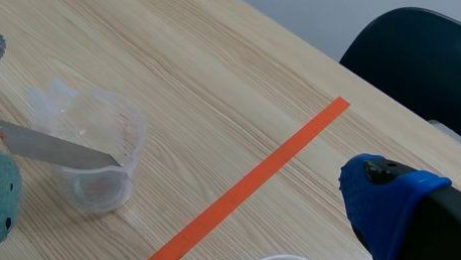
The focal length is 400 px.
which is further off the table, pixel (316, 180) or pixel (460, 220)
pixel (460, 220)
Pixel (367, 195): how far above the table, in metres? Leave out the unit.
0.271
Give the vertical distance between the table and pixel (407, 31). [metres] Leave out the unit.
0.048
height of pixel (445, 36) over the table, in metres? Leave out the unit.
0.061
